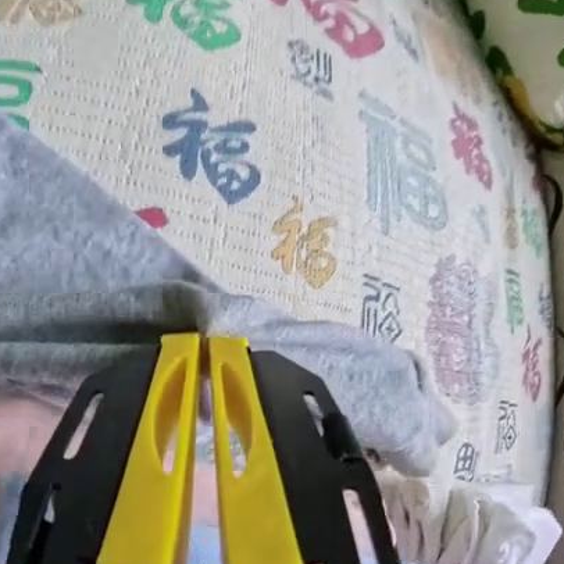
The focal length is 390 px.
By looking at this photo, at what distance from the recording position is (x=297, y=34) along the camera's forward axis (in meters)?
0.403

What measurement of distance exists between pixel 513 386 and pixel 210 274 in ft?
1.777

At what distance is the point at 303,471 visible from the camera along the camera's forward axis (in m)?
0.073

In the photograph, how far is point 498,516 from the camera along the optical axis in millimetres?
319

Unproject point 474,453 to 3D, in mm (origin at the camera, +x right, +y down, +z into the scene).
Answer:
(268, 215, 469)

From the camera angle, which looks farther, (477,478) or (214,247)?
(477,478)

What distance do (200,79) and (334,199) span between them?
163 mm

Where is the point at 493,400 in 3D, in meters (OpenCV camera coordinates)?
(0.314, 0.158, 0.519)

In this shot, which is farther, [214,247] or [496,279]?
[496,279]

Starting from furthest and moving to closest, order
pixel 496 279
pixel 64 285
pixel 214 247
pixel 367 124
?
pixel 496 279
pixel 367 124
pixel 214 247
pixel 64 285

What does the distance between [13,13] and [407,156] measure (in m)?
0.440

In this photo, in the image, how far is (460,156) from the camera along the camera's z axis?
0.572 metres

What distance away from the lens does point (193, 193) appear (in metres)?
0.294

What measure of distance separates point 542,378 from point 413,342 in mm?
460

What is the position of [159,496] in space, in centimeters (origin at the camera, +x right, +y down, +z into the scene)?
(-2.2, 4.0, 6.3)

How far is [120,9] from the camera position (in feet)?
0.938

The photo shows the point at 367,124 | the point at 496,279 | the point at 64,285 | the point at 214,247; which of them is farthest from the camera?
the point at 496,279

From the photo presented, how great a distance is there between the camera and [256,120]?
342 mm

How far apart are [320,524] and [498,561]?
370mm

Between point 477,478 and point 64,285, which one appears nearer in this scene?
point 64,285

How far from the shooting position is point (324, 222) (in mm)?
367

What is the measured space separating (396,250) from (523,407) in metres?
0.412

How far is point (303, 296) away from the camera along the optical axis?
1.109 ft
